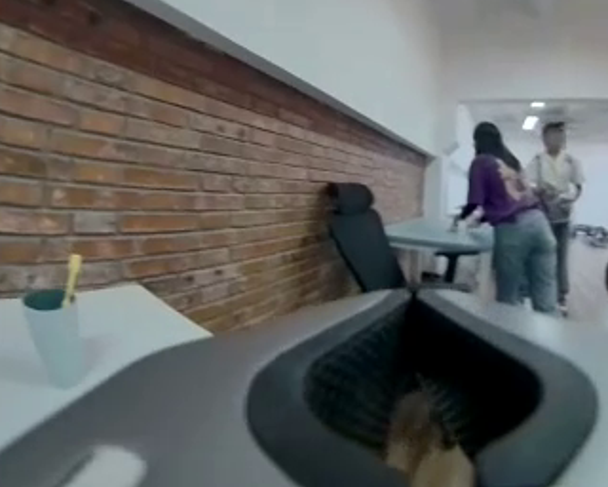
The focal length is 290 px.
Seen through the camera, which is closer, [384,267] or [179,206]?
[179,206]

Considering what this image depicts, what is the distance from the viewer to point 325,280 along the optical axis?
59.00 inches

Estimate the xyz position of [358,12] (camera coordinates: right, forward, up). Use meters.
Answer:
(0.194, 1.081, 1.104)

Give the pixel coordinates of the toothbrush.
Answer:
[73, 276]

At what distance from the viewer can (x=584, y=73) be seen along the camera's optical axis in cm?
154.1

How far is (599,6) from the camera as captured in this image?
3.802ft

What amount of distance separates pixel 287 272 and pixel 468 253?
0.900 m

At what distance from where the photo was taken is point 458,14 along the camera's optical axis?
2.050 meters

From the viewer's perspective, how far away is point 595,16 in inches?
48.45

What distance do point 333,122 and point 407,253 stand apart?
1594 mm

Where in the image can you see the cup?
[56,339]

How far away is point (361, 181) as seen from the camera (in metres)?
1.660

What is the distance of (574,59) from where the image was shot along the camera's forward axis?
5.106ft

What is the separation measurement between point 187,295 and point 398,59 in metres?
1.737

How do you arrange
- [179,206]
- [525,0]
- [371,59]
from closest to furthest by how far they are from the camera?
[179,206] < [371,59] < [525,0]

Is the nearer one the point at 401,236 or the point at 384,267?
the point at 384,267

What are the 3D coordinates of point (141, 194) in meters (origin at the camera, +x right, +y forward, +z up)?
(-0.424, 0.749, 0.102)

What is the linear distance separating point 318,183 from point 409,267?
1.605 m

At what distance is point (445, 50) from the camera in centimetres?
234.9
